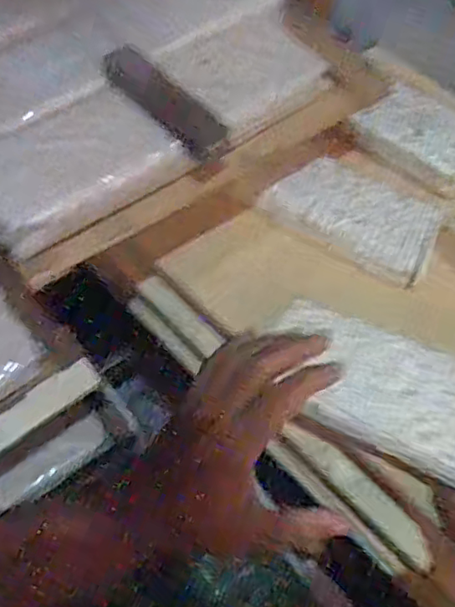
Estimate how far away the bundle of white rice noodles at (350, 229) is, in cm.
59.6
